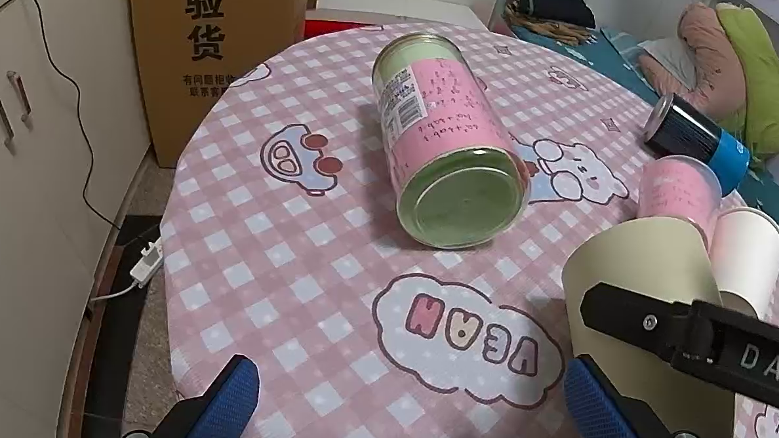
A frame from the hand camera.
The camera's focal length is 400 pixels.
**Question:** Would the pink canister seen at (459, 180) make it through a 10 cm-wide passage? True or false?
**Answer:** True

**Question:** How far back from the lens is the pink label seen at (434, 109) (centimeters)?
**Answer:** About 19 cm

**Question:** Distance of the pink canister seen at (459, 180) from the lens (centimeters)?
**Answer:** About 18 cm

